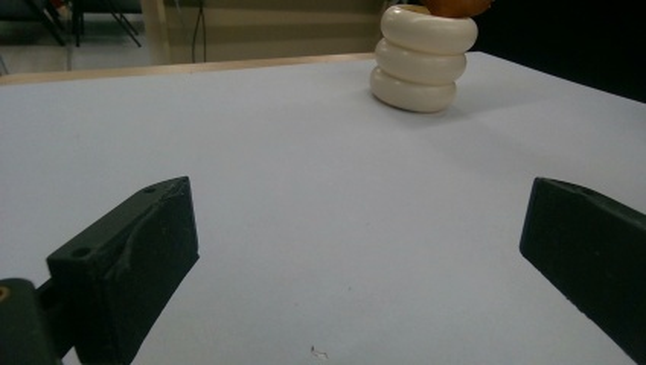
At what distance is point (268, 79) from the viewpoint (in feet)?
1.356

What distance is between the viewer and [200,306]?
153mm

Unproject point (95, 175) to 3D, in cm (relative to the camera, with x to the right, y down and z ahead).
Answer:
(-15.3, -0.5, 22.0)

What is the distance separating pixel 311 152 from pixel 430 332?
166 mm

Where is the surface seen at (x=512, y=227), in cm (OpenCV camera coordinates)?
(13.0, 3.1, 22.6)

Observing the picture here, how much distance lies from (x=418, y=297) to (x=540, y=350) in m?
0.058

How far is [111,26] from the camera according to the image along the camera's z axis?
3.184 metres

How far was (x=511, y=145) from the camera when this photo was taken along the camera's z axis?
335mm

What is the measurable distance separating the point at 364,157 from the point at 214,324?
0.587 ft

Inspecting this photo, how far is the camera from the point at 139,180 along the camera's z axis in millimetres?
221

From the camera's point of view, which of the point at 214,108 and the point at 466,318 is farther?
the point at 214,108

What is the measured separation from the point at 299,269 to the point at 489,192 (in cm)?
17.0

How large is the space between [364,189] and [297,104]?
0.514 feet

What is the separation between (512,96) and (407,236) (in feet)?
1.241

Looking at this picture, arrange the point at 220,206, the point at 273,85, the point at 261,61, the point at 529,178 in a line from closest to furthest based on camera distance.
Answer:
1. the point at 220,206
2. the point at 529,178
3. the point at 273,85
4. the point at 261,61

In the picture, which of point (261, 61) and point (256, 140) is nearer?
point (256, 140)

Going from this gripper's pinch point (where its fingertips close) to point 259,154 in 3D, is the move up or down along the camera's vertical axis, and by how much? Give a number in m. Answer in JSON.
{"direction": "up", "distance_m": 0.025}

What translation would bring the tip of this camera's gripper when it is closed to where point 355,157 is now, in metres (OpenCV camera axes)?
(0.018, -0.023, 0.167)

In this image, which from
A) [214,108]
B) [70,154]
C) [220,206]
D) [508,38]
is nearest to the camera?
[220,206]

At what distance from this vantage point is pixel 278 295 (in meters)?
0.162

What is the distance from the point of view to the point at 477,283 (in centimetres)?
18.2

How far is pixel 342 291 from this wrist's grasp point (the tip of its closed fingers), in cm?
7.8

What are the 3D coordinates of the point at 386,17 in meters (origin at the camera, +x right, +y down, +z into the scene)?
(0.067, -0.176, 0.349)

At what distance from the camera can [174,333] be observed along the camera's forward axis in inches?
5.56

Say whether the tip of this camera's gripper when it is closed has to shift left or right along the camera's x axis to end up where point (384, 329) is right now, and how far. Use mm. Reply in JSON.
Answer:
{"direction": "right", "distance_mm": 19}

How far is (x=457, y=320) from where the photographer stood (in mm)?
162

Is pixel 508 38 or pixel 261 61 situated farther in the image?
pixel 508 38
